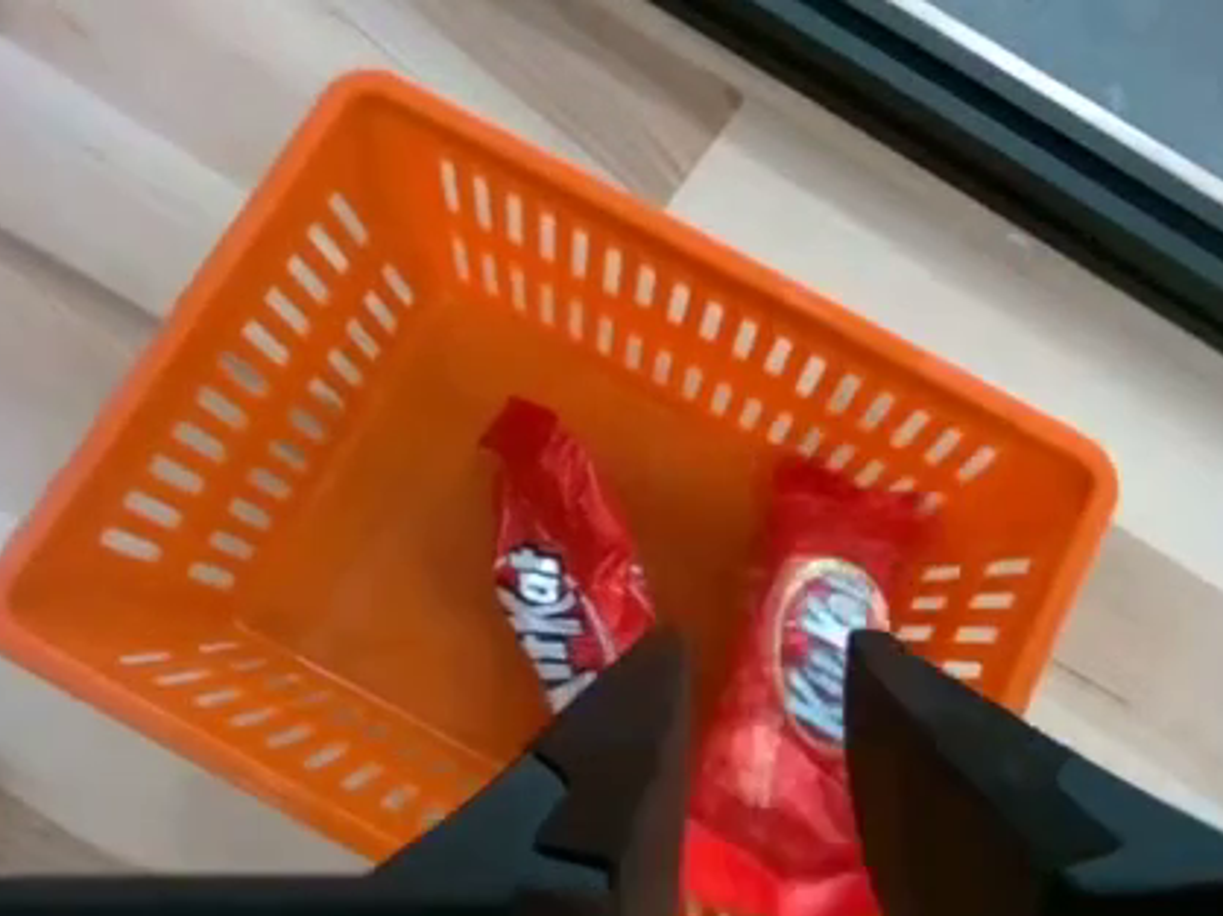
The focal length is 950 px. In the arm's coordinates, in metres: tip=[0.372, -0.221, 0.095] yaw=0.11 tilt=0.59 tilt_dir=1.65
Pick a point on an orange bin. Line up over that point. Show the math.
Orange bin: at (206, 466)
Going straight down, the gripper lands at: (743, 707)
Offset right in the image ≈ -0.098 m
Offset up in the image ≈ 0.042 m
Image right, in the arm's axes = (cos(yaw), sin(yaw)) = (cos(0.11), sin(0.11)) = (0.994, 0.110)
Image up, in the arm's axes = (-sin(yaw), cos(yaw)) = (-0.110, 0.994)
Move = offset right * image right + offset up * image up = -0.098 * (0.994, 0.110) + 0.042 * (-0.110, 0.994) = (-0.102, 0.031) m
Goal = tip + move = (0.372, -0.221) + (-0.102, 0.031) = (0.270, -0.190) m
Length of the move = sqrt((-0.102)^2 + 0.031^2) = 0.107 m
Lined up already (within 0.02 m)? 0.107 >= 0.02, so no
